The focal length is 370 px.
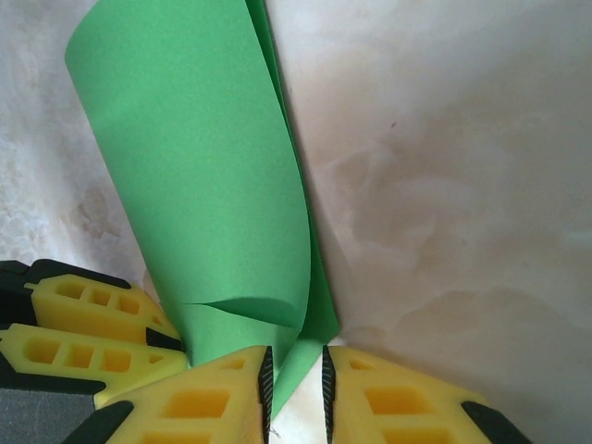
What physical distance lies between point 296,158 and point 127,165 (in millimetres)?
88

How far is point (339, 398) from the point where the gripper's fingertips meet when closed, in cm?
2.3

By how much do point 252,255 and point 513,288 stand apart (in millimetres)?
68

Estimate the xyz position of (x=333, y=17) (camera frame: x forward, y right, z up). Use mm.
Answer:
(71, 7, 41)

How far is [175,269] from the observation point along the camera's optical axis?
0.465ft

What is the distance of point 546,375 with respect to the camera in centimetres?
6.5

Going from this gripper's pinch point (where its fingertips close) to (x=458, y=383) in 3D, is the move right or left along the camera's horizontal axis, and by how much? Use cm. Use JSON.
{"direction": "right", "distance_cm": 3.4}

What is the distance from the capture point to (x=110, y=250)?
18.3cm

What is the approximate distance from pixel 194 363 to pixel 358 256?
0.10 m

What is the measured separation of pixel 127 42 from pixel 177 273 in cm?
8.3

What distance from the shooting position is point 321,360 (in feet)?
0.34

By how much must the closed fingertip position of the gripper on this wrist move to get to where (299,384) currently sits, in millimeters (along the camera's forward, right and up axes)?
(18, 0, -13)

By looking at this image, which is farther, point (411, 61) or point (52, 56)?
point (52, 56)

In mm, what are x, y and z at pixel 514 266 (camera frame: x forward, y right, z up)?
(63, 38, -7)

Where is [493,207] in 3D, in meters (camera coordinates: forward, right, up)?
(0.062, 0.034, 0.003)

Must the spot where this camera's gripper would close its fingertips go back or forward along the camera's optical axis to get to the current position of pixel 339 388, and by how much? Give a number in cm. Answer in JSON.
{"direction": "back", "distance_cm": 2.2}

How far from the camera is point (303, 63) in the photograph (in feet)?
0.26

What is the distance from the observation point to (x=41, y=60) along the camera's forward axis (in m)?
0.17

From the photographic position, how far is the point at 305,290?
97 millimetres

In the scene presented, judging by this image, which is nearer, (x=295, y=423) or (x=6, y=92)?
(x=295, y=423)

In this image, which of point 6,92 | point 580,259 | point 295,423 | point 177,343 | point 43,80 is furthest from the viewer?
point 6,92

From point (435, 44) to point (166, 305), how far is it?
0.14 metres

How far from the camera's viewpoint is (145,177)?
0.14m

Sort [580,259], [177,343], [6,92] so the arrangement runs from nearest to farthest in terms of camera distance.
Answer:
[580,259] < [177,343] < [6,92]

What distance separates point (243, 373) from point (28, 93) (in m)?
0.21

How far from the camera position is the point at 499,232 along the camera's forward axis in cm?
6.3

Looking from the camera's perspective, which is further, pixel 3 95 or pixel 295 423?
pixel 3 95
